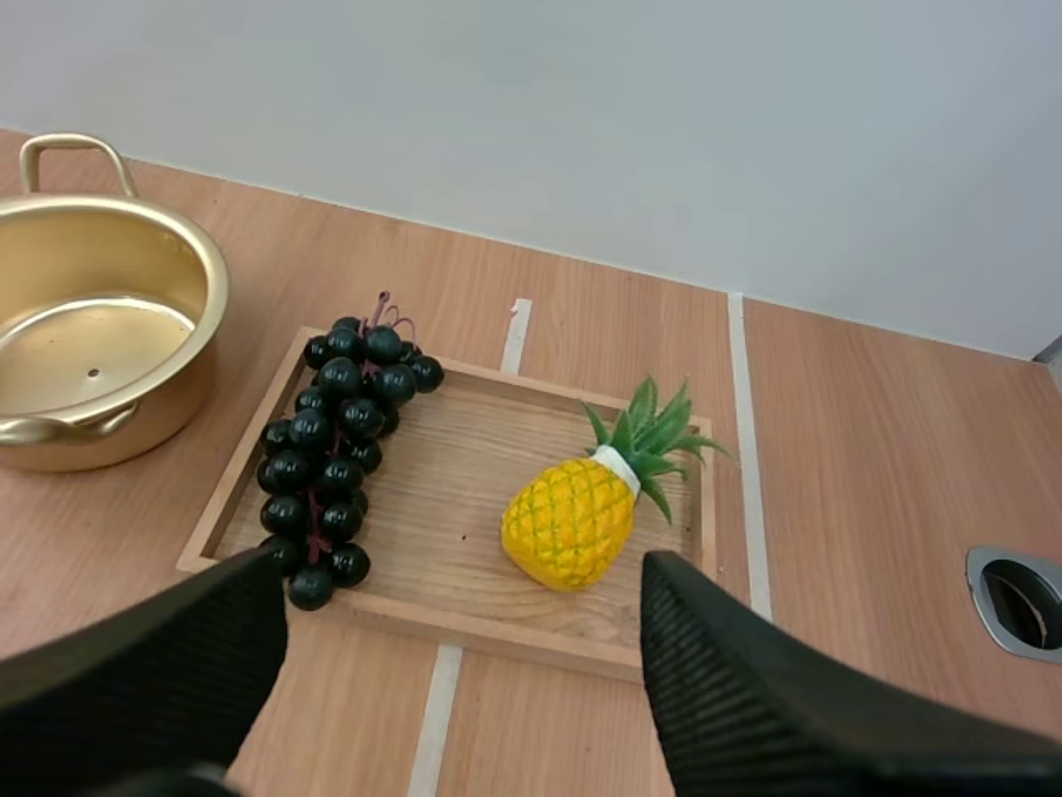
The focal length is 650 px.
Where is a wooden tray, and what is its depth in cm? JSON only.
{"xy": [473, 439], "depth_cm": 38.6}
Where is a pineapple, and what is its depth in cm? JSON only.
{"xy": [566, 527], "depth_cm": 29.9}
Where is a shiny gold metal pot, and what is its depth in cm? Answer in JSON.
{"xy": [112, 281], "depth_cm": 39.1}
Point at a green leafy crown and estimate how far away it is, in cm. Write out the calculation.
Location: (643, 435)
Edge pixels: (626, 463), (691, 404)
Size in the image = sqrt((691 - 626)^2 + (463 - 404)^2) = 88 px
True size ≈ 4.5 cm
Distance = focal length * true size / size in the image = 650 * 4.5 / 88 = 33.2 cm
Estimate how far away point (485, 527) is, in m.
0.354
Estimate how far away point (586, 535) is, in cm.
30.0
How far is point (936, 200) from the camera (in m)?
0.433
